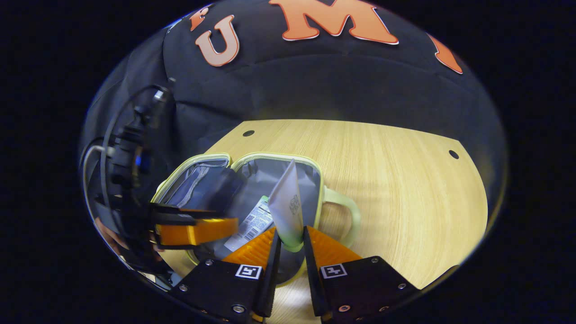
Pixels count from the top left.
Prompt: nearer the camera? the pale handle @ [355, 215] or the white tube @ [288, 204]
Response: the white tube

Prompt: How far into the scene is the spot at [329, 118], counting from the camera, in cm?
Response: 50.8 cm

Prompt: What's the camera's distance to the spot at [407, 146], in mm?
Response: 350 mm

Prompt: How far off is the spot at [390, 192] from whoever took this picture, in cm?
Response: 25.8 cm

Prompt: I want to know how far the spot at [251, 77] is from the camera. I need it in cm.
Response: 44.0 cm

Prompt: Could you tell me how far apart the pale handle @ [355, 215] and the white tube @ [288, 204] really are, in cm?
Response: 20.5 cm

